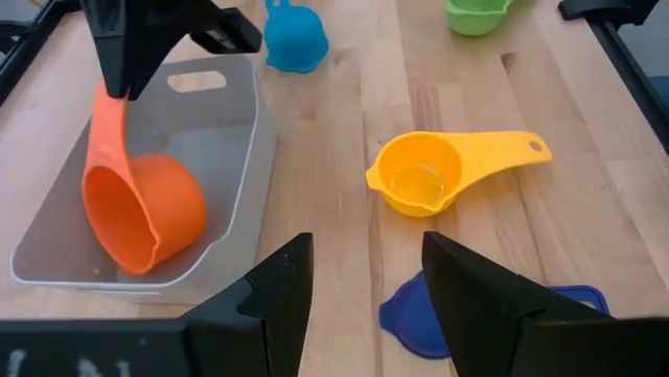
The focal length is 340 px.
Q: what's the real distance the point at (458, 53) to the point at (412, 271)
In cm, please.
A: approx 23.5 centimeters
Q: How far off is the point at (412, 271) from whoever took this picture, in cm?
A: I'd say 24.3 centimeters.
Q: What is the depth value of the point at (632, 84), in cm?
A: Looks like 29.0 centimeters.
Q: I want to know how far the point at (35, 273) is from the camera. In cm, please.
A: 21.3 centimeters or so.
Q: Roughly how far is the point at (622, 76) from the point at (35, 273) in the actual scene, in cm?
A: 47.6 centimeters
